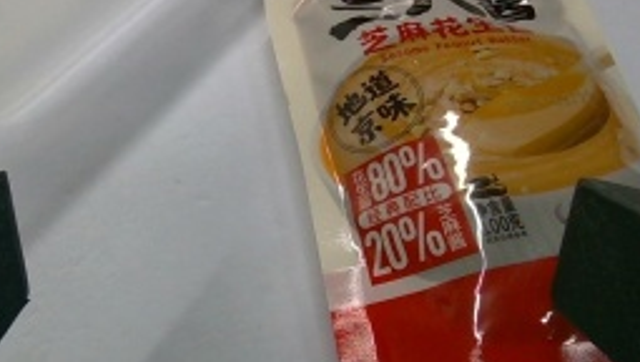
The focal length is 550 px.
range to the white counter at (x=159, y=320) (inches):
5
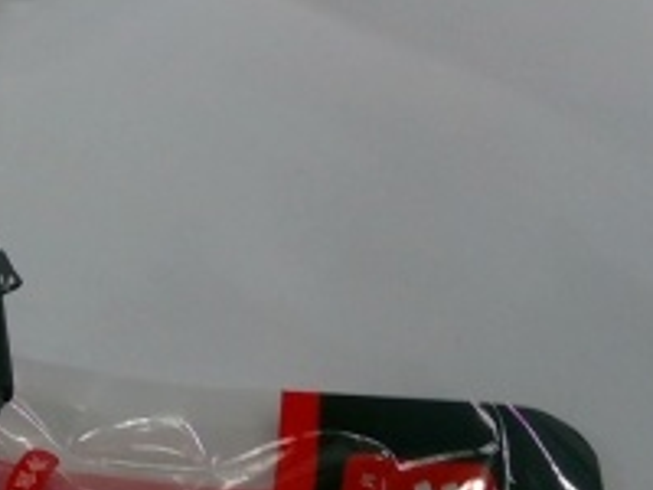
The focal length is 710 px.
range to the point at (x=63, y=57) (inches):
9
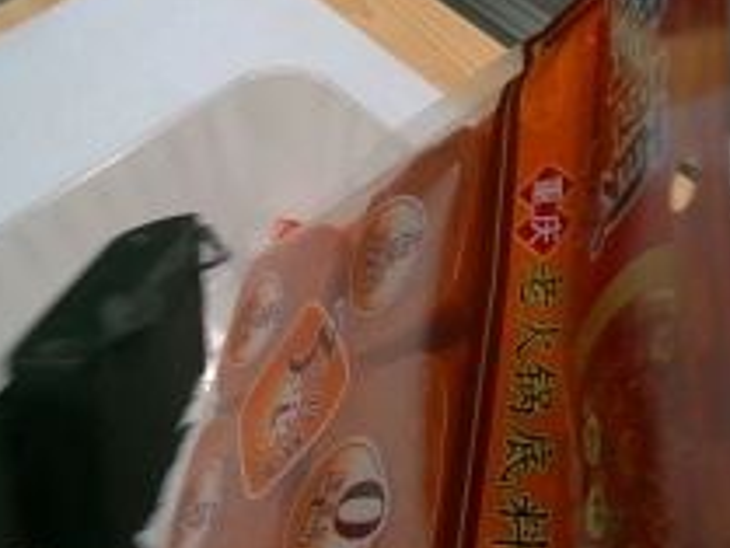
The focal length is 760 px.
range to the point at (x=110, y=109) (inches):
15
